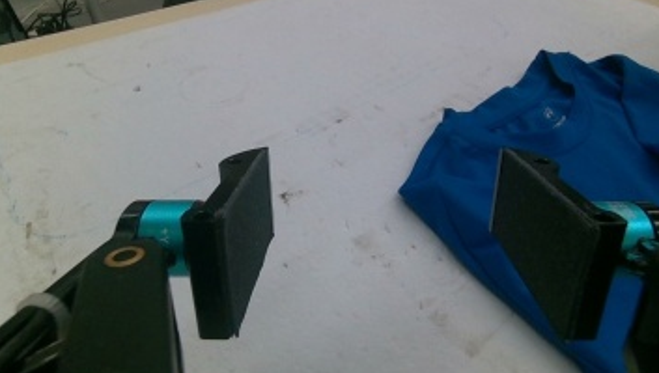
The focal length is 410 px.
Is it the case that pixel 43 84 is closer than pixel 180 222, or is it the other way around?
pixel 180 222

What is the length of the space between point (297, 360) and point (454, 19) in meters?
0.357

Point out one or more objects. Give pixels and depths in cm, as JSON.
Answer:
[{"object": "T-shirt", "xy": [605, 127], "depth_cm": 26.9}]

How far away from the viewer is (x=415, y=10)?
40.8 cm

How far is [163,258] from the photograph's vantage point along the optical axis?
69 millimetres

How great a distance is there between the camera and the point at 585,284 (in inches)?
2.83

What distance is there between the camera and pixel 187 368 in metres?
0.164

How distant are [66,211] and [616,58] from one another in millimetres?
401

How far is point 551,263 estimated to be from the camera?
0.081m

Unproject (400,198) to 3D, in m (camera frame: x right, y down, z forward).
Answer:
(0.040, 0.007, 0.227)

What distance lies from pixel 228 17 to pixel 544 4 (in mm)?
338

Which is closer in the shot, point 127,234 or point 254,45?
point 127,234

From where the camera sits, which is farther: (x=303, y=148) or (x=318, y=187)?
(x=303, y=148)

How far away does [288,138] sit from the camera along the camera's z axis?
26.2cm

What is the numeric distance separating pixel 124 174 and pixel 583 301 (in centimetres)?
23.6

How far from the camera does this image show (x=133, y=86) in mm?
302

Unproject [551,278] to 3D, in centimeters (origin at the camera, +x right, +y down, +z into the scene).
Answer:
(4.5, 1.9, 8.1)

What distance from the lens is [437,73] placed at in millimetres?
321
